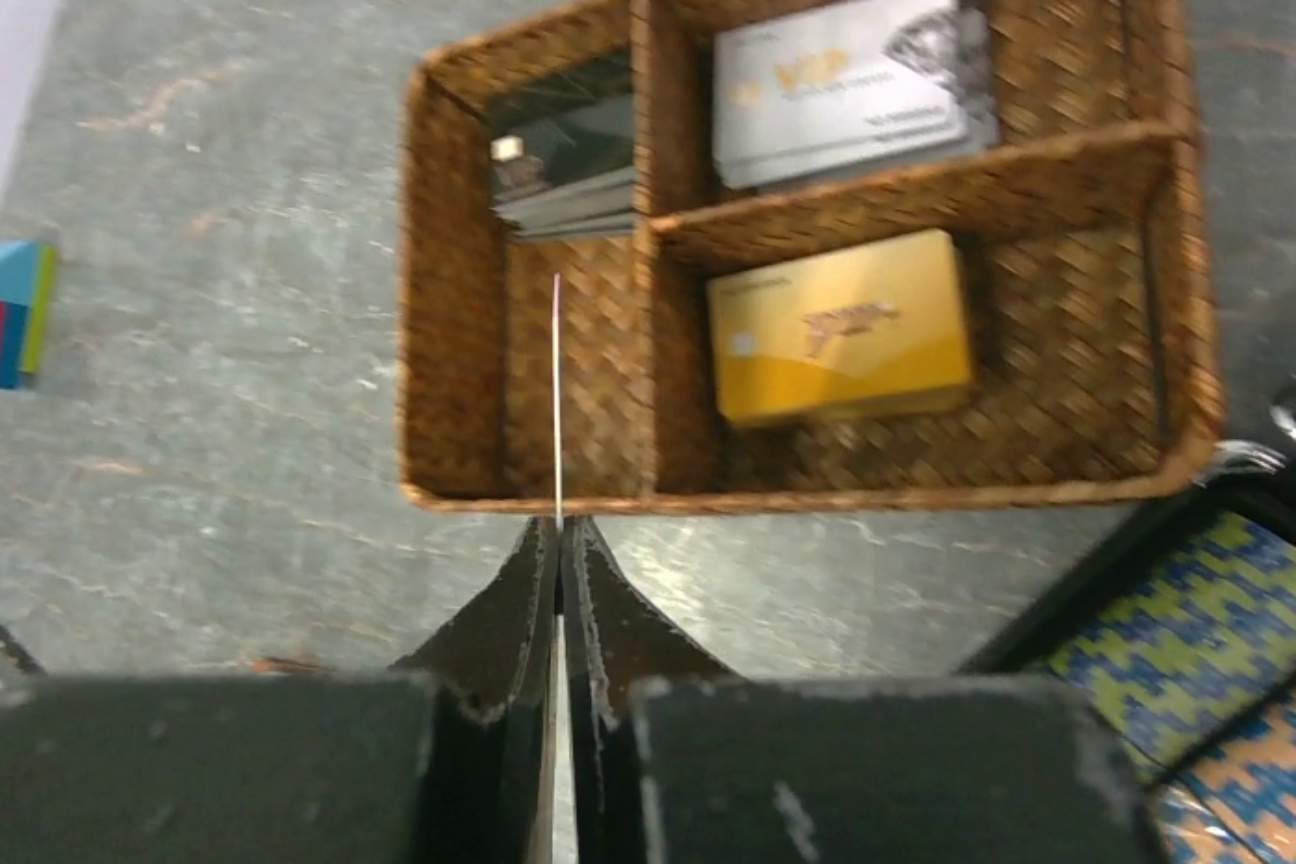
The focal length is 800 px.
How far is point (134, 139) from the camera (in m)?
0.567
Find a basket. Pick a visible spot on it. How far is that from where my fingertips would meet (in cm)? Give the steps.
Where the fingertips would meet: at (562, 531), depth ≈ 14.9 cm
Basket: at (1089, 425), depth ≈ 26.9 cm
Ahead = object depth - fingertip depth = 26.9 - 14.9 = 12.0 cm
Right of the fingertips ≈ 17.7 cm
Down from the fingertips ≈ -2.2 cm
Distance = √(ahead² + right² + down²) = √(12.0² + 17.7² + (-2.2)²) = 21.5 cm
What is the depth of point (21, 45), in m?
0.663
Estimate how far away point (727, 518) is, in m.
0.330
